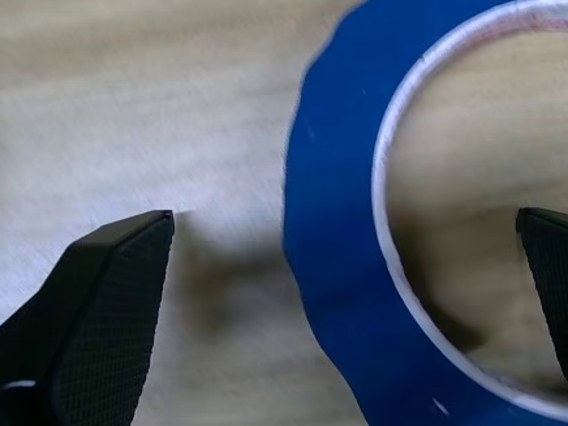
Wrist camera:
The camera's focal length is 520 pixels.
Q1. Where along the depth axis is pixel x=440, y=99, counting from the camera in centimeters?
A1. 11.3 cm

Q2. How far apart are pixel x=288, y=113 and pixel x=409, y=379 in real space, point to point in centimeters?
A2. 6.0 cm

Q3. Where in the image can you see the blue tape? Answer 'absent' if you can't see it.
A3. x=339, y=192

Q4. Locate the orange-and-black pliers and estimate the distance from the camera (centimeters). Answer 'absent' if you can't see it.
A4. absent

